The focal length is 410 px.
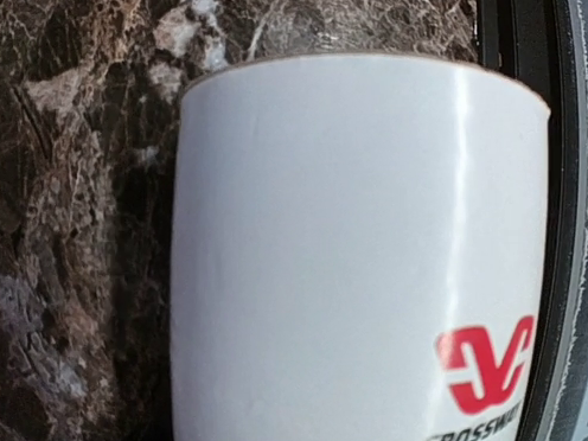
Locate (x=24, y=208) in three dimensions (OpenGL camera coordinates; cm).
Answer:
(-6.6, 0.3, -8.5)

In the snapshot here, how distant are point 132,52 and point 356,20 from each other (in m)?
0.064

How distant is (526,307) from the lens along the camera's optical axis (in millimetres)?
60

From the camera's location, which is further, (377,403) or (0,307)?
(0,307)

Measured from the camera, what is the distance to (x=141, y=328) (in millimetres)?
94

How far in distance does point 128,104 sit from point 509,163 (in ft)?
0.278

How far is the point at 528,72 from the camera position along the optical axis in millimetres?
131

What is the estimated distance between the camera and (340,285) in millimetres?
53

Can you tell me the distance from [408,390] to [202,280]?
3.5 centimetres

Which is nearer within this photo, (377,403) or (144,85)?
(377,403)

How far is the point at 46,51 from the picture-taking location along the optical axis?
0.281 feet

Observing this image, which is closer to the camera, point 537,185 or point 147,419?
point 537,185

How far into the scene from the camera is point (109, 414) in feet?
0.299

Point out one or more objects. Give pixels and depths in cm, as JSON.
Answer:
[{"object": "tube", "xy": [338, 275], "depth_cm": 5.3}]

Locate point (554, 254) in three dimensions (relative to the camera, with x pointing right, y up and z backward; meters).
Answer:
(0.101, -0.013, -0.135)

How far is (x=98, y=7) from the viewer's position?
0.293 feet

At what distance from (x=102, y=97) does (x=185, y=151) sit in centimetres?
4.1

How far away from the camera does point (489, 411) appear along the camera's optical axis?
0.188ft
